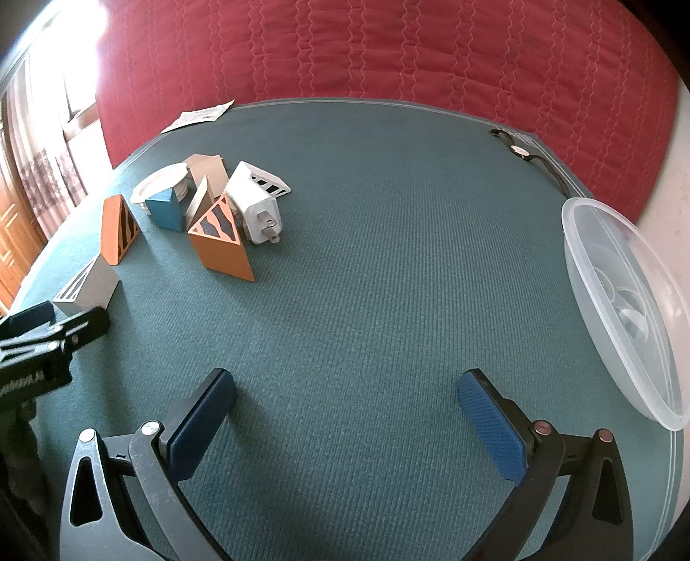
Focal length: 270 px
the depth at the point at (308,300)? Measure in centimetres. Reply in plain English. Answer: The depth is 14.0 cm.
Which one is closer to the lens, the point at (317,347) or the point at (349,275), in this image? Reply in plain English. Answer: The point at (317,347).
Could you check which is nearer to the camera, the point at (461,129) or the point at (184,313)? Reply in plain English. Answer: The point at (184,313) is in front.
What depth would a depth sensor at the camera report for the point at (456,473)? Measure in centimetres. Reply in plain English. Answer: The point at (456,473) sits about 8.8 cm away.
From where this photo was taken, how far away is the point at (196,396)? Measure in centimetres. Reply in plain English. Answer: Maybe 8.0 cm.
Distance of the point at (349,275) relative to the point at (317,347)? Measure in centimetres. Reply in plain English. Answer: Somewhere around 4.7 cm.
